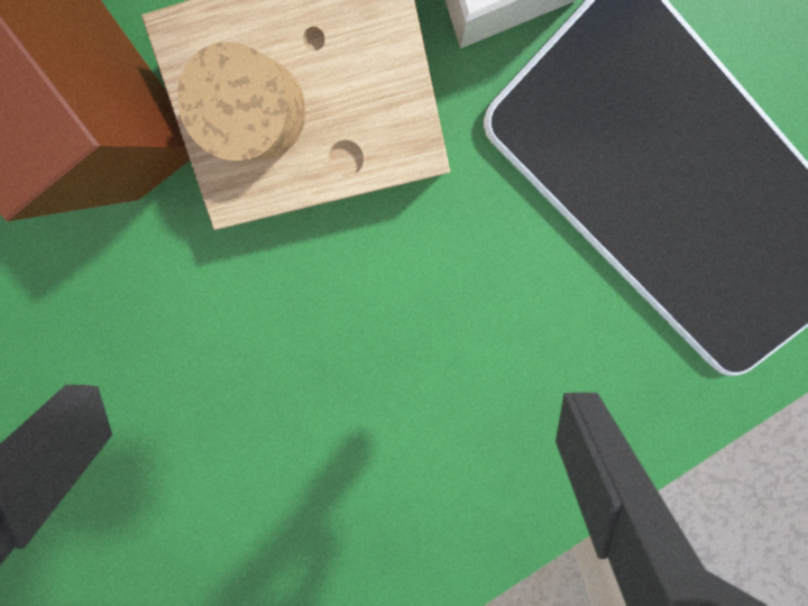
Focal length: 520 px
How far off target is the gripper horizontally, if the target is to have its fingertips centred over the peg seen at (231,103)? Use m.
0.081 m
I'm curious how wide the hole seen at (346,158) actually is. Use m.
0.012 m
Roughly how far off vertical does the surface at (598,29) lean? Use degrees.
90 deg
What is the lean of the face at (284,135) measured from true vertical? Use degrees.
1 deg
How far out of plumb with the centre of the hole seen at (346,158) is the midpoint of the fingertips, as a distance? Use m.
0.058 m
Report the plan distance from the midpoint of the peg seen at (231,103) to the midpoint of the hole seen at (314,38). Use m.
0.028 m
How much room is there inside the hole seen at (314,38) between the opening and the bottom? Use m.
0.006 m
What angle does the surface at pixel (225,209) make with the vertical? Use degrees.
90 deg
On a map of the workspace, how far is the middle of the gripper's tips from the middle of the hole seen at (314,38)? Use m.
0.095 m
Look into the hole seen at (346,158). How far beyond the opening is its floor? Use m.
0.005 m
